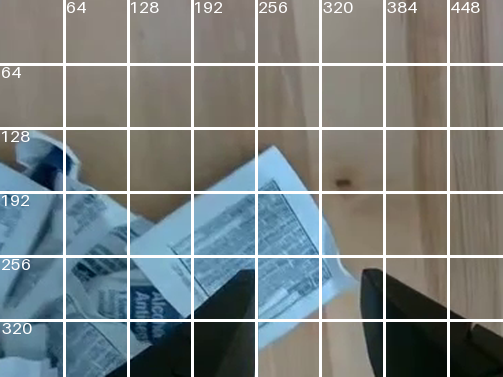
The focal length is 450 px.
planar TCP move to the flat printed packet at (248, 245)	left by 0.02 meters, up by 0.00 meters
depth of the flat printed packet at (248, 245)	0.13 meters
